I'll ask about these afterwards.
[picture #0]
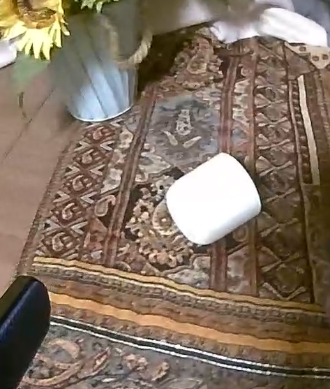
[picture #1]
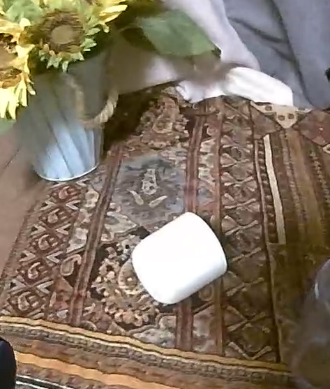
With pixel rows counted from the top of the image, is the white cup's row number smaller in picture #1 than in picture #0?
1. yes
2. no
2. no
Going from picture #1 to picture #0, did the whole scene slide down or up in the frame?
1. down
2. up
2. up
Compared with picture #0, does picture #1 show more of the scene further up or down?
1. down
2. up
2. up
